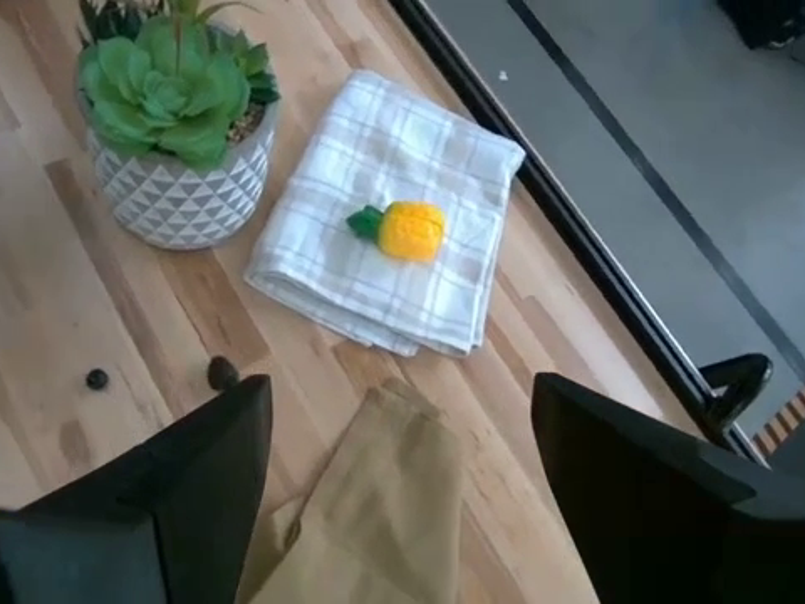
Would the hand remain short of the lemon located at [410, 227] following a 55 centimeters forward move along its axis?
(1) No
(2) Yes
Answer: (1)
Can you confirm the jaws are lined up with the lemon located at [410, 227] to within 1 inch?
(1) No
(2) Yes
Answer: (1)
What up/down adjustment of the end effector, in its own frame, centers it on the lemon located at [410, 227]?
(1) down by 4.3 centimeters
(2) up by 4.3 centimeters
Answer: (1)
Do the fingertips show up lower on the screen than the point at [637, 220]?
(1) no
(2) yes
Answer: (2)
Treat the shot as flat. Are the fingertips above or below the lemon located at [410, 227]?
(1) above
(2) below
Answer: (2)
